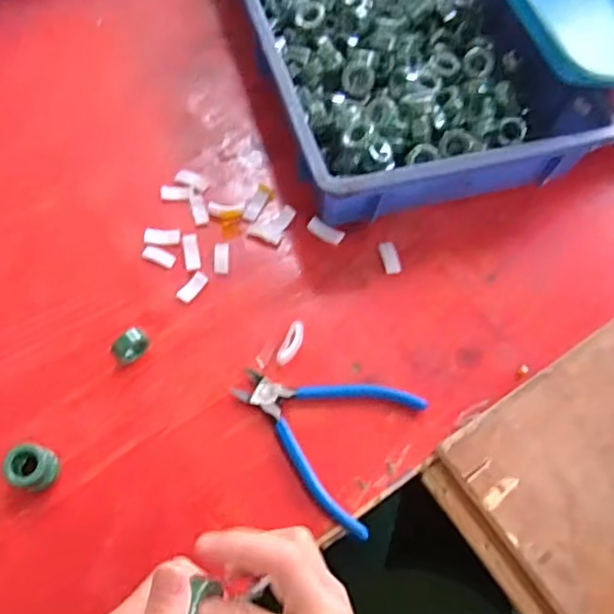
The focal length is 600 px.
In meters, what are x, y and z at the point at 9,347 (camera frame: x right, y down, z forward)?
(-0.249, 0.034, 0.492)

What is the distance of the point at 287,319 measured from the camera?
521 mm

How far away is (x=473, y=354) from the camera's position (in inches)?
20.46

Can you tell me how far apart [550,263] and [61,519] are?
0.47 m

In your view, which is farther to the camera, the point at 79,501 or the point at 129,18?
the point at 129,18

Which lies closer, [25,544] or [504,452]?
[25,544]

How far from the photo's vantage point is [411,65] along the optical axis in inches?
23.30

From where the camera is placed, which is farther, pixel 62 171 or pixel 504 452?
pixel 62 171

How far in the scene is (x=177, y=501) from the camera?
0.45m

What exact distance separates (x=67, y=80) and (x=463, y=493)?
1.824 ft

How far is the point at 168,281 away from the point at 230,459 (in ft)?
0.55

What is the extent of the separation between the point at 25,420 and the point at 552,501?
1.339 feet

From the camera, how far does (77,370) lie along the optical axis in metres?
0.48

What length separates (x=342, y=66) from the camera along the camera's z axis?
0.58 meters

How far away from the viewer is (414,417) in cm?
49.2

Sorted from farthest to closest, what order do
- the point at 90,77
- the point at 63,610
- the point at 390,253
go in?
the point at 90,77 > the point at 390,253 > the point at 63,610

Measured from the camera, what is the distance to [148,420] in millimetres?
467

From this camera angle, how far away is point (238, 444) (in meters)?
0.47

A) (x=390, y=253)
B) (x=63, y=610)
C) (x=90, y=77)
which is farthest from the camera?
(x=90, y=77)

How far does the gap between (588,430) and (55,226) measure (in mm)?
491

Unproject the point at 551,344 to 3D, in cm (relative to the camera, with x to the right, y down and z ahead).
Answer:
(20.7, 3.2, 52.1)

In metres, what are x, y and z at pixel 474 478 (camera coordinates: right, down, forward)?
(0.125, 0.129, 0.461)

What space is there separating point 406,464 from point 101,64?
512 mm
